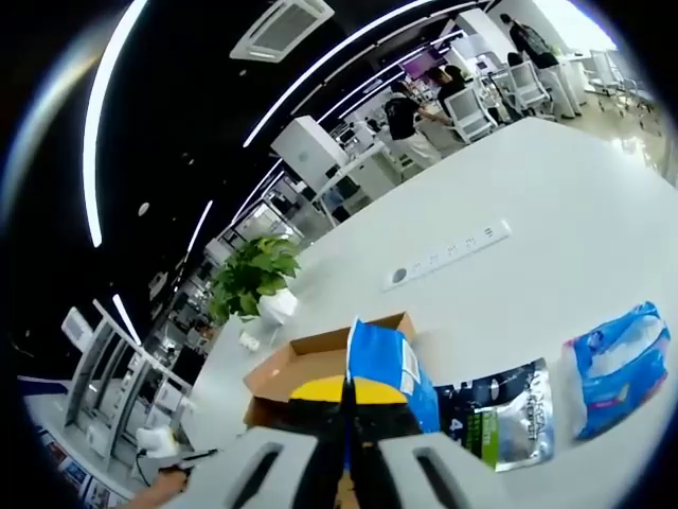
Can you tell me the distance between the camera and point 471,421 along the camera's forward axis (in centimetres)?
18.1

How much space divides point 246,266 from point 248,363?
1.267 ft

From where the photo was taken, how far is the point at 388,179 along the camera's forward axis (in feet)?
9.533

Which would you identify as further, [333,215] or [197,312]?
[197,312]

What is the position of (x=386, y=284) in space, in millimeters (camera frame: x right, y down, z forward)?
(84, 26, 497)

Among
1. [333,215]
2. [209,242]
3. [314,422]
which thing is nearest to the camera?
[314,422]

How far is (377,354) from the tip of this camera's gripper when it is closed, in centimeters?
0.9

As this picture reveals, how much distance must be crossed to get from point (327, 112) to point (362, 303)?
22.381 ft

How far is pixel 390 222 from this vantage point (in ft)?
2.351

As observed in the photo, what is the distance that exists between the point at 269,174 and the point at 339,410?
264.82 inches

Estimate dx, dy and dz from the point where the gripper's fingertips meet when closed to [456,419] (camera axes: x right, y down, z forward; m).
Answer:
(0.113, 0.114, 0.069)

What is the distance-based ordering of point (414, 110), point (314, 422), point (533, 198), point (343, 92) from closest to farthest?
1. point (314, 422)
2. point (533, 198)
3. point (414, 110)
4. point (343, 92)

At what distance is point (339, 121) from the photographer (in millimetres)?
5531

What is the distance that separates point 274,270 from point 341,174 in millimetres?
2967

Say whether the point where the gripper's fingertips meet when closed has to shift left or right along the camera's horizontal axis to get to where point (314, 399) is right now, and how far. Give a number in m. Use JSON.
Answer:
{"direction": "left", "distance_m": 0.027}

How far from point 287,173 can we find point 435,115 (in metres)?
4.623

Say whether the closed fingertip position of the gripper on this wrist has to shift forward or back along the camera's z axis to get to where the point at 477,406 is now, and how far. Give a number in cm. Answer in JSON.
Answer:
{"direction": "forward", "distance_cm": 6.2}

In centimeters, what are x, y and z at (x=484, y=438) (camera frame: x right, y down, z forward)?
(14.5, 17.6, 15.6)

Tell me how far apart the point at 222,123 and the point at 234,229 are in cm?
371.7

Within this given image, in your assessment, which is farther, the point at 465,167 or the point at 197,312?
the point at 197,312

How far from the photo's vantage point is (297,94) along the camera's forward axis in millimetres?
3677

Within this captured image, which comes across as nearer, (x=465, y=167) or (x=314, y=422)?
(x=314, y=422)

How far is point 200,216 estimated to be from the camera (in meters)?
4.637

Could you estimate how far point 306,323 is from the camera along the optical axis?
2.073 feet

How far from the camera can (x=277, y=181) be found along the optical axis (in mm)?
5837

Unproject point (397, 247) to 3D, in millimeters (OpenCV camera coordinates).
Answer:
(129, -67, 573)

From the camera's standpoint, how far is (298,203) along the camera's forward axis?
238.59 inches
